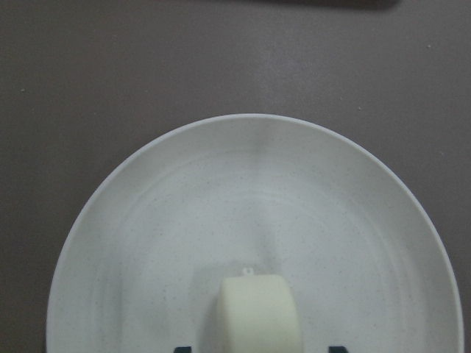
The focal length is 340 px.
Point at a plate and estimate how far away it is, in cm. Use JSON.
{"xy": [270, 194], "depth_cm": 20.7}
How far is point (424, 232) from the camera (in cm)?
19.5
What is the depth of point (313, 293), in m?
0.19
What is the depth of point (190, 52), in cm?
24.3
